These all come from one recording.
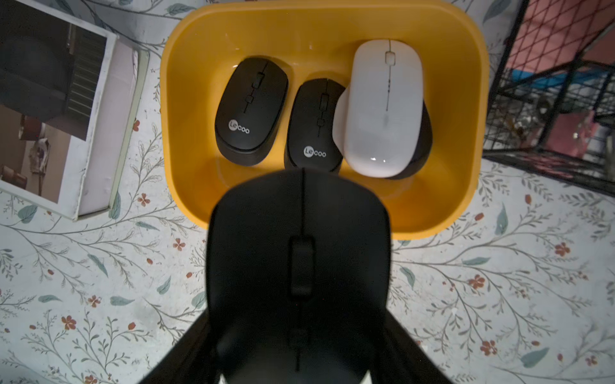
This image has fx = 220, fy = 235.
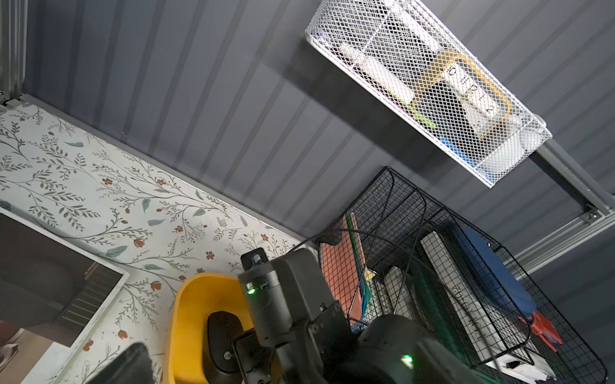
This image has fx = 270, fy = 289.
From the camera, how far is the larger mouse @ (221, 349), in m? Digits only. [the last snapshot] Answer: 0.346
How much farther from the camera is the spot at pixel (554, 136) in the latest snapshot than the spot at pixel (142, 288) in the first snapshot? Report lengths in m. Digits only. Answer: 0.333
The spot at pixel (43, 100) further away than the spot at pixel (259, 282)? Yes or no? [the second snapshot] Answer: yes
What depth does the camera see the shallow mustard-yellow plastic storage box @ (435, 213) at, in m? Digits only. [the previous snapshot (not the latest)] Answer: 0.187
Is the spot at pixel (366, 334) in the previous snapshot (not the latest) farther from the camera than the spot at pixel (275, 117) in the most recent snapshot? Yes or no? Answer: no
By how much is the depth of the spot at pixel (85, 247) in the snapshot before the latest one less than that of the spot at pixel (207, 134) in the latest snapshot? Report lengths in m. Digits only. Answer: 0.298
